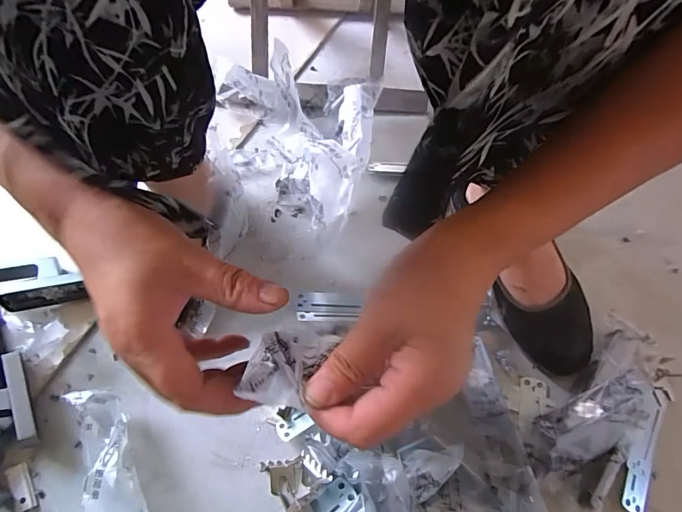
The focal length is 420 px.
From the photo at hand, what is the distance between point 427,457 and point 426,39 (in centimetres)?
30.4

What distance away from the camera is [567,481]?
0.403m

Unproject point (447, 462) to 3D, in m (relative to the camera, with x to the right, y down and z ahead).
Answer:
(0.087, 0.171, 0.337)

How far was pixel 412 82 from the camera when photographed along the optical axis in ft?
2.347

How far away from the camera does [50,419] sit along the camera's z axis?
0.423m

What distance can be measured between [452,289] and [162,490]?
35.5cm

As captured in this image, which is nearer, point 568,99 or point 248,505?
point 568,99

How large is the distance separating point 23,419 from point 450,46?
0.486 metres

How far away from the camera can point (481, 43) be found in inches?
7.53

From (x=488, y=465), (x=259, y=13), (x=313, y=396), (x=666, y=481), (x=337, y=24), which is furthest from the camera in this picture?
(x=337, y=24)

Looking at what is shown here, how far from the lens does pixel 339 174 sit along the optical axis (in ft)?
1.626

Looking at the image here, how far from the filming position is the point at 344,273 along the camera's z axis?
1.685ft

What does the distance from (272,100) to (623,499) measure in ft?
1.971

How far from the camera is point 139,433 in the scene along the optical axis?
0.410 m

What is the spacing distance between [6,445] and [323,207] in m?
0.416

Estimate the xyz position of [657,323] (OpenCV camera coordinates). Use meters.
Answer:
(0.346, 0.078, 0.480)

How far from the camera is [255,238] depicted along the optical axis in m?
0.541

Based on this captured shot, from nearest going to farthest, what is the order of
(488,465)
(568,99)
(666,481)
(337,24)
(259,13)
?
(568,99), (488,465), (666,481), (259,13), (337,24)

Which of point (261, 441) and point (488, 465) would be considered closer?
point (488, 465)

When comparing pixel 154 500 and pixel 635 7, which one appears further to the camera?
pixel 154 500

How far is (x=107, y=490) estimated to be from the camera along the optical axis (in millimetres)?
342

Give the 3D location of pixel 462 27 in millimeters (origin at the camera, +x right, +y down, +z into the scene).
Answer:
(65, -121, 247)

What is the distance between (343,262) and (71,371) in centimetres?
33.3
